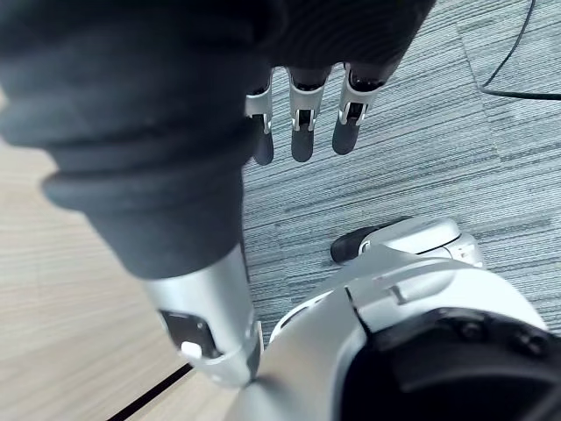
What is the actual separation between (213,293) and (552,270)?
67.7cm

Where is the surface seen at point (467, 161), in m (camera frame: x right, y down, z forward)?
(0.392, -0.118, 0.529)

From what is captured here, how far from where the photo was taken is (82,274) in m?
0.30

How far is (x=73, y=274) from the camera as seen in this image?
0.945 ft

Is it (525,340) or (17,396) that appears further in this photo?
(17,396)

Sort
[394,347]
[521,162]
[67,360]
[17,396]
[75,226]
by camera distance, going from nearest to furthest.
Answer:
[394,347], [17,396], [67,360], [75,226], [521,162]

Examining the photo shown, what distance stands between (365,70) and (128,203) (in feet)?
0.41

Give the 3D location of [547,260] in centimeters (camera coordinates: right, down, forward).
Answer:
(50.8, 7.3, 48.0)

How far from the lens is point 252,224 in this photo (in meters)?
0.67

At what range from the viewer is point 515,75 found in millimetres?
509

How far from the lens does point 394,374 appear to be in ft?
0.27

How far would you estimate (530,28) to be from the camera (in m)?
0.50

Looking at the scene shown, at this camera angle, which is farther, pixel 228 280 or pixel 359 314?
pixel 359 314

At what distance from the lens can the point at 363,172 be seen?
1.942 feet

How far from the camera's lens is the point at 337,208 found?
1.988ft

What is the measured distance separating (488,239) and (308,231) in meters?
0.35

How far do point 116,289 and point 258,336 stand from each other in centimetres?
31.3

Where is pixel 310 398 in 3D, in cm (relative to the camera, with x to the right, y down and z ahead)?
(1.2, 5.4, 8.0)

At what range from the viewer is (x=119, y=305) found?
1.080 feet

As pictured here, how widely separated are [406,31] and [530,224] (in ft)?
2.03

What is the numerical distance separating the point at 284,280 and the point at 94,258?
1.358ft

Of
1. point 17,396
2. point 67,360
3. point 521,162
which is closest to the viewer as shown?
point 17,396

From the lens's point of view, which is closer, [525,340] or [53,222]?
[525,340]
